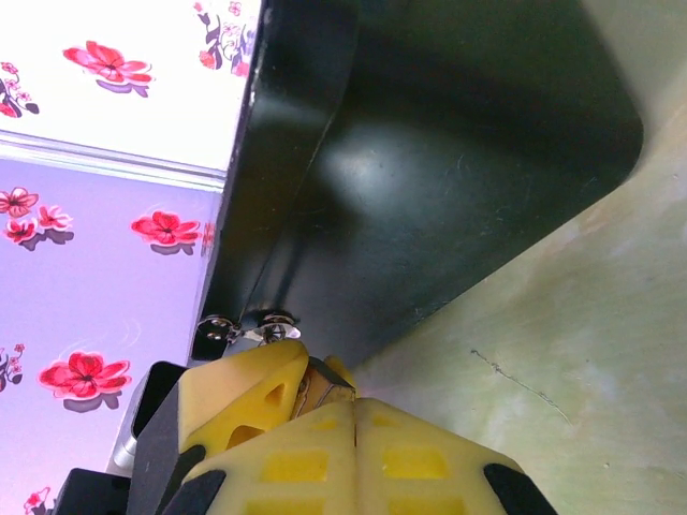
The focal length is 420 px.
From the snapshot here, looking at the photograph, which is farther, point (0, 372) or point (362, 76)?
point (0, 372)

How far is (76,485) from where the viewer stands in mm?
132

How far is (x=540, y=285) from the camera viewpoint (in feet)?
0.393

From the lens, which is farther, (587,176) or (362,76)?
(587,176)

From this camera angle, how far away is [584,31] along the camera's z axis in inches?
4.19

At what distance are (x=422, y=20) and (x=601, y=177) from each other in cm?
5.4

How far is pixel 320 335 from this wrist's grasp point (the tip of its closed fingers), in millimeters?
84

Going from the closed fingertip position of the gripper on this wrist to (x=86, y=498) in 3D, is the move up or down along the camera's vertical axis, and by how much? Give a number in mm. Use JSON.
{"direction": "down", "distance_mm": 38}

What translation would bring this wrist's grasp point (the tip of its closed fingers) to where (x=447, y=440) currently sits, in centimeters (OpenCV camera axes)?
(1.5, -0.5, -2.2)

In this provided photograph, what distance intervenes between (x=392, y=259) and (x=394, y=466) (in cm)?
6.0

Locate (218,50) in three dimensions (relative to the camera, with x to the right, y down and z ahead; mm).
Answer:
(-180, -292, 583)

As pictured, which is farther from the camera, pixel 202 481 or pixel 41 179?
pixel 41 179

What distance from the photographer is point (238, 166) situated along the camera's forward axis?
0.081 m

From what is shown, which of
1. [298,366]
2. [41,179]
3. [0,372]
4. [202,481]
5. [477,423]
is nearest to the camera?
[202,481]

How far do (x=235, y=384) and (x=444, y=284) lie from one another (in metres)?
0.074

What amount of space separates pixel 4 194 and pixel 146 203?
21.5cm

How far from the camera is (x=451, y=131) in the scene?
78 millimetres

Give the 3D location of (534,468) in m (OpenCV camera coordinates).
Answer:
(0.052, 0.058, 0.114)

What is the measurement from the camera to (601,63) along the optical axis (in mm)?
100

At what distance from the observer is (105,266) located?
0.698 meters

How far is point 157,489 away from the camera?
0.097 meters

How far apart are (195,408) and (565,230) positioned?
0.109 metres

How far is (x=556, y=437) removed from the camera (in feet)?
0.357

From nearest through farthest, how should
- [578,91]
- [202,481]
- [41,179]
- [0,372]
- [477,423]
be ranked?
[202,481], [578,91], [477,423], [0,372], [41,179]

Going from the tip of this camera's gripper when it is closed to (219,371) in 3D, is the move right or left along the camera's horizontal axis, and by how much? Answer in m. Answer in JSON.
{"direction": "left", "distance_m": 0.037}

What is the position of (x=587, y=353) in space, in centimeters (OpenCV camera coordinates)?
(6.0, 2.4, 10.3)

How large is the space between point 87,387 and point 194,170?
419mm
